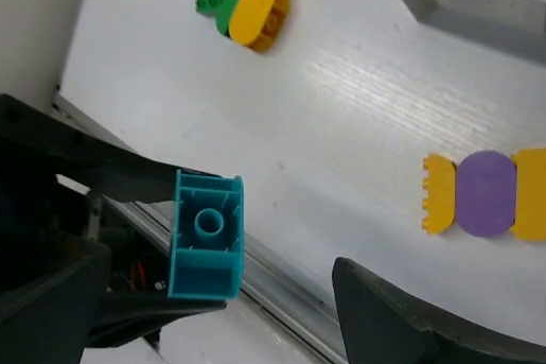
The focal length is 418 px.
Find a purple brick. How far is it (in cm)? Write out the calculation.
Location: (487, 193)
Opposite edges: (485, 237), (487, 151)
Span in pixels = sqrt((487 - 485)**2 + (237 - 151)**2) = 86 px
Real span ~ 6.2 cm
Distance = focal length * real span / span in pixels = 418 * 6.2 / 86 = 30.1 cm
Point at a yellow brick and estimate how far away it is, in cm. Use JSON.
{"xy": [260, 13], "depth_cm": 39.1}
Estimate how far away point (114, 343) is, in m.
0.23
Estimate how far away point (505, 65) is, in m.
0.31
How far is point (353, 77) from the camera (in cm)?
37.7
